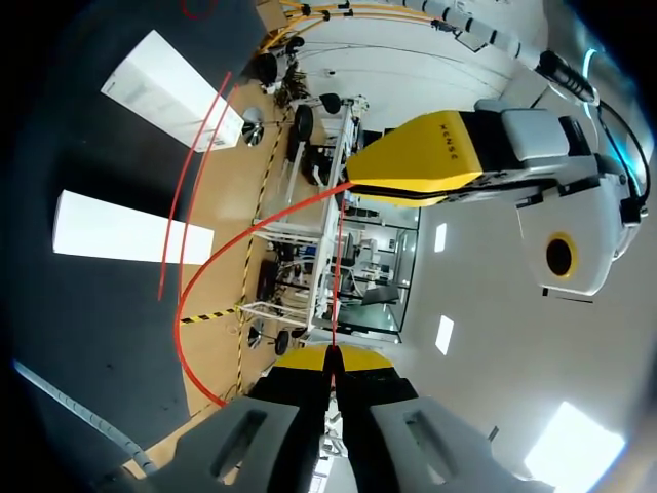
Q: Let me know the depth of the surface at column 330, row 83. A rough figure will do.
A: around 2.3 meters
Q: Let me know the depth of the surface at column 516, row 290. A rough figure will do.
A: around 1.5 meters
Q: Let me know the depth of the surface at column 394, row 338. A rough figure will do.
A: around 5.3 meters
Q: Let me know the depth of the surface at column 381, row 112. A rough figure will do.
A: around 2.7 meters
